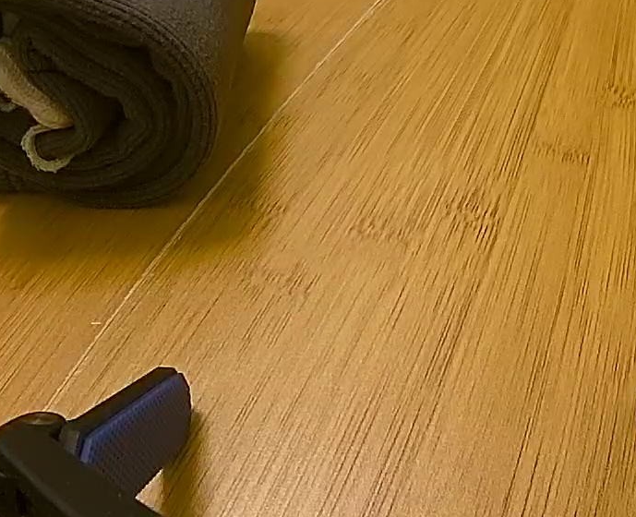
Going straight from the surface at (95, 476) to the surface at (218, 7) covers 15.0 cm.
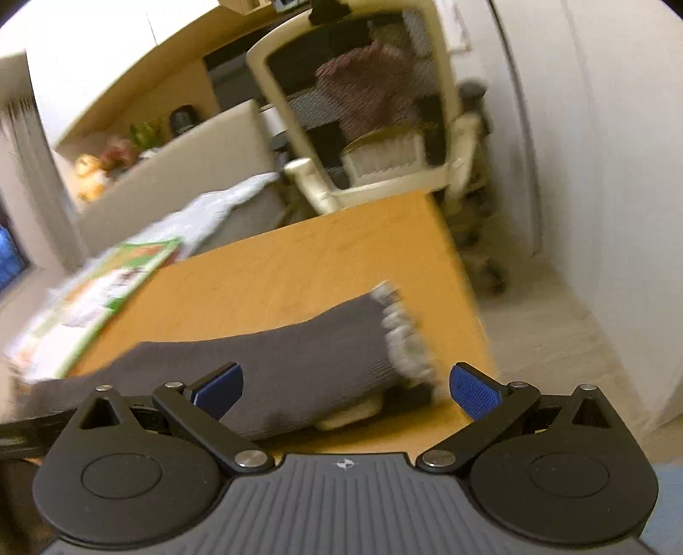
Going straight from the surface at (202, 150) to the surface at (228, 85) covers 53.3 cm.
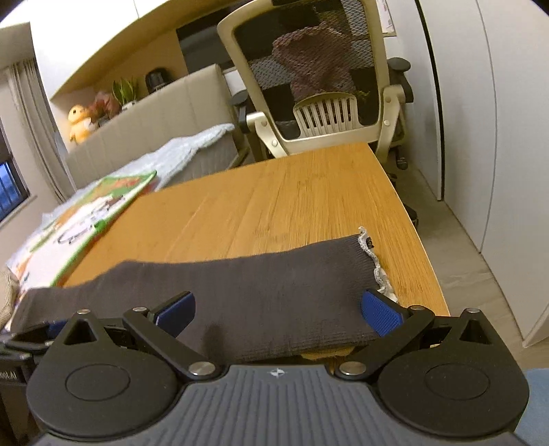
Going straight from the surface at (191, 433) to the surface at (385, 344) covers 5.6 cm.
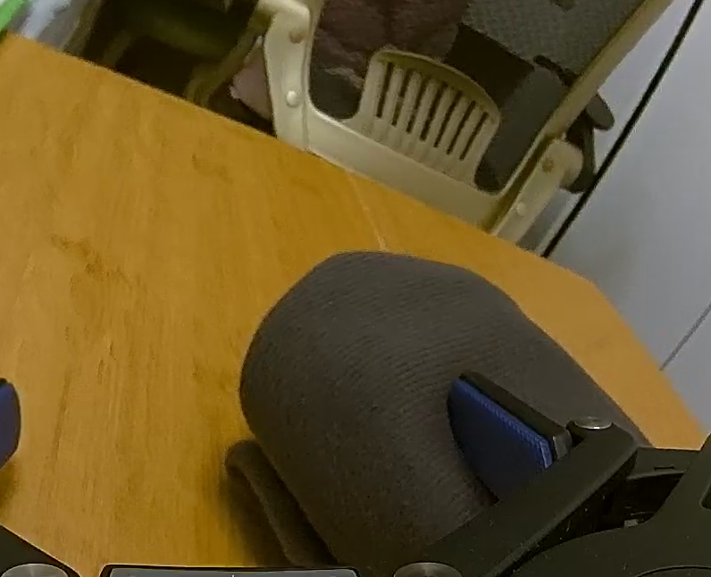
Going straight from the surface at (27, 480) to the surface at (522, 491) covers 11.8 cm.
